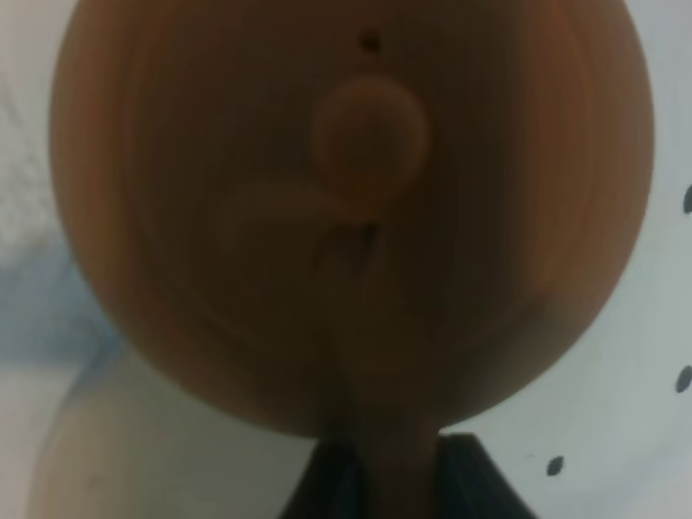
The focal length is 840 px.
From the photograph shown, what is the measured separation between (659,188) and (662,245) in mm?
21

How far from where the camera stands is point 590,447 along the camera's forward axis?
0.296 meters

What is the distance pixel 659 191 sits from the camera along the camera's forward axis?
10.61 inches

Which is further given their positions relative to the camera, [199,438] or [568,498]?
[568,498]

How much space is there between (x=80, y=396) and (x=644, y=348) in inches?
7.48

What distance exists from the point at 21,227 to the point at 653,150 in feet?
0.595

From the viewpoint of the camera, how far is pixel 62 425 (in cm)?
19.7

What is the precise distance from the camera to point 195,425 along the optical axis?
0.698 ft

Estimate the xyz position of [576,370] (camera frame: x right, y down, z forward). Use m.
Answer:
(0.076, 0.037, 0.279)

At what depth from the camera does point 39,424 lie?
196mm

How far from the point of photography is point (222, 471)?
22.1 centimetres

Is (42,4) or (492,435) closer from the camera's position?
(42,4)

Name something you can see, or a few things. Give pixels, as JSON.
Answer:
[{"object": "brown teapot", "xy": [350, 162]}]

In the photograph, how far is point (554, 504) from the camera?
0.973 feet

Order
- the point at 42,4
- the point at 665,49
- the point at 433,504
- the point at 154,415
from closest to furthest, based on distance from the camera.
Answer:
the point at 433,504 < the point at 42,4 < the point at 154,415 < the point at 665,49

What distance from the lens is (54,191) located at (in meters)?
0.172

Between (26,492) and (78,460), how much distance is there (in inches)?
0.53

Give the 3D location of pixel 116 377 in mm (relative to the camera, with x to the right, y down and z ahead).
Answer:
(-54, 28, 199)
